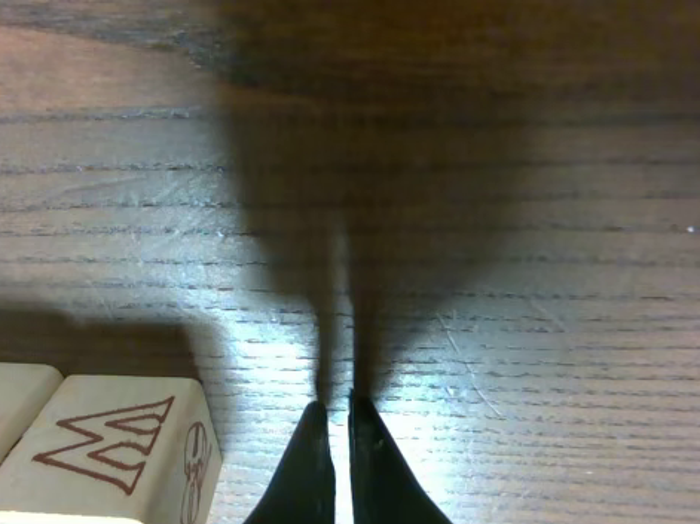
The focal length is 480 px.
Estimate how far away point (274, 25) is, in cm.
6.3
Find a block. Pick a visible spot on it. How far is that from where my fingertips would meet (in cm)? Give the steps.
Where the fingertips would meet: pixel (325, 441), depth ≈ 9.5 cm
Block: pixel (112, 466), depth ≈ 8.1 cm
Forward = object depth − fingertip depth = 8.1 − 9.5 = -1.4 cm
Right of the fingertips ≈ -3.6 cm
Down from the fingertips ≈ -0.1 cm
Distance = √(forward² + right² + down²) = √((-1.4)² + (-3.6)² + (-0.1)²) = 3.9 cm
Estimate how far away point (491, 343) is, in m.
0.087
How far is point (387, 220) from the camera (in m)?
0.076
